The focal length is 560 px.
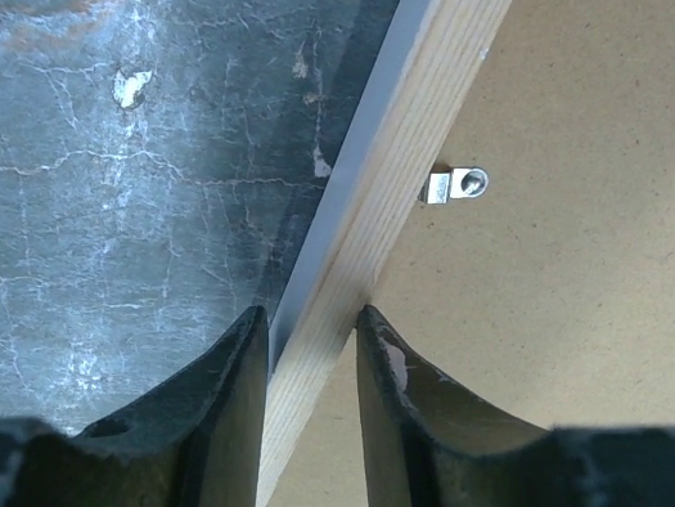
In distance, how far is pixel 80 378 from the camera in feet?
0.54

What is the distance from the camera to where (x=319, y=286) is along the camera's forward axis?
132 millimetres

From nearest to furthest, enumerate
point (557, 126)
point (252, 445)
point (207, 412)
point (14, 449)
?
point (14, 449)
point (207, 412)
point (252, 445)
point (557, 126)

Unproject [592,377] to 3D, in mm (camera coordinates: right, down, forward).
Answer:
(78, 38, 174)

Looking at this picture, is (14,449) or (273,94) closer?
(14,449)

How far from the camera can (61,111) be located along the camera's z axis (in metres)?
0.12

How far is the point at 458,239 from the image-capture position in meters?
0.14

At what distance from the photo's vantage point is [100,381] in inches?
6.49

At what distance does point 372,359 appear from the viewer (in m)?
0.11

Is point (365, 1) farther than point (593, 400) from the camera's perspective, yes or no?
No

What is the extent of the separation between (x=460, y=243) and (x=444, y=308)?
2.1 centimetres

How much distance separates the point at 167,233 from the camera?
0.463 ft

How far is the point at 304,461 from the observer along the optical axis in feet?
0.62

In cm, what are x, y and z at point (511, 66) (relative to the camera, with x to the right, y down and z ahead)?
(3.7, -4.0, 12.0)

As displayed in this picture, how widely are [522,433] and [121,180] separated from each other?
105 millimetres

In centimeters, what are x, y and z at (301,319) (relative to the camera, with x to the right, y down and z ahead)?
(-0.9, 1.6, 13.7)

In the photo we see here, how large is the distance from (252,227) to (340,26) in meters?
0.05

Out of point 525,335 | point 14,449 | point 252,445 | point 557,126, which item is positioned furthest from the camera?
point 525,335

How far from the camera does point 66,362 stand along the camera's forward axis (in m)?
0.16

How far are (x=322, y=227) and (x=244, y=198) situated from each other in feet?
0.07

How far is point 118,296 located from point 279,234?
48 millimetres

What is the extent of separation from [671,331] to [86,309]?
16.9 cm

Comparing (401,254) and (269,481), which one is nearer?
(401,254)
